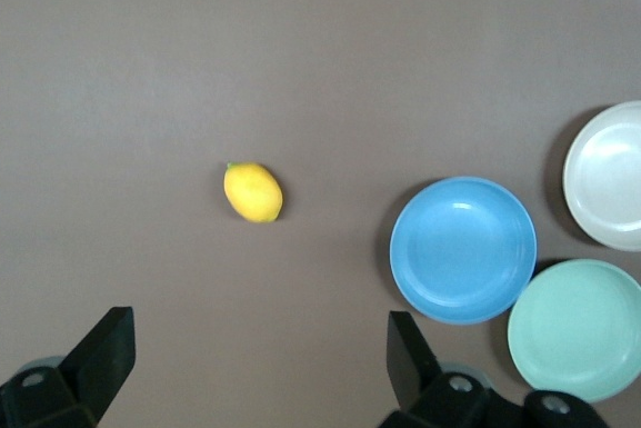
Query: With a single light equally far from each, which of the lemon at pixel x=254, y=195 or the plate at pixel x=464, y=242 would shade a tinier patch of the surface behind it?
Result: the lemon
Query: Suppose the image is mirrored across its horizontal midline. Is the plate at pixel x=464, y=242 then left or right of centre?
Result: right
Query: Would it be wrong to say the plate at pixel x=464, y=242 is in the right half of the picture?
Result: no
